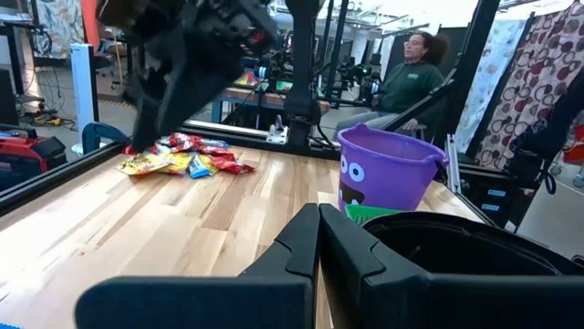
Operator: How far do the arm's fingertips sit from the purple bucket at (388, 160), in cm? Answer in a sentence.
Robot: Distance is 29.3 cm.
